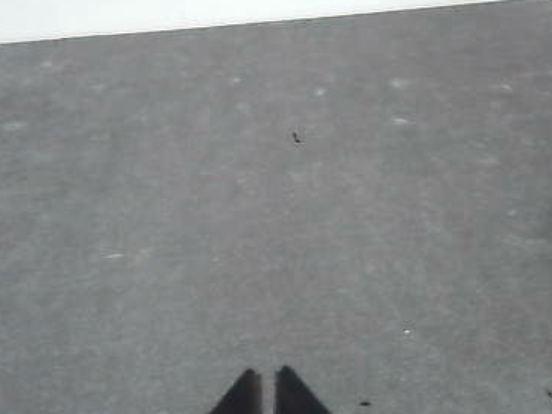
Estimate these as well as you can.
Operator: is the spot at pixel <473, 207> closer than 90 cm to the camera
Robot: Yep.
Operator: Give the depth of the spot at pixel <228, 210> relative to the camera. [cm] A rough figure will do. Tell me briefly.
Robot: The camera is separated from the spot at pixel <228, 210> by 40 cm.
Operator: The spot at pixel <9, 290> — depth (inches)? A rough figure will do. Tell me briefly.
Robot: The spot at pixel <9, 290> appears at a camera distance of 14 in.
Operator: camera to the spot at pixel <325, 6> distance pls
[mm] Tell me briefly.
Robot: The spot at pixel <325, 6> appears at a camera distance of 700 mm.
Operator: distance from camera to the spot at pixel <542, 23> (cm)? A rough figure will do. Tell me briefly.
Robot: In camera coordinates, the spot at pixel <542, 23> has a depth of 66 cm.
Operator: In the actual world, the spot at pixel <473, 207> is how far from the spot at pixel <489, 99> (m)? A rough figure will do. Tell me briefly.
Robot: The distance from the spot at pixel <473, 207> to the spot at pixel <489, 99> is 0.16 m.
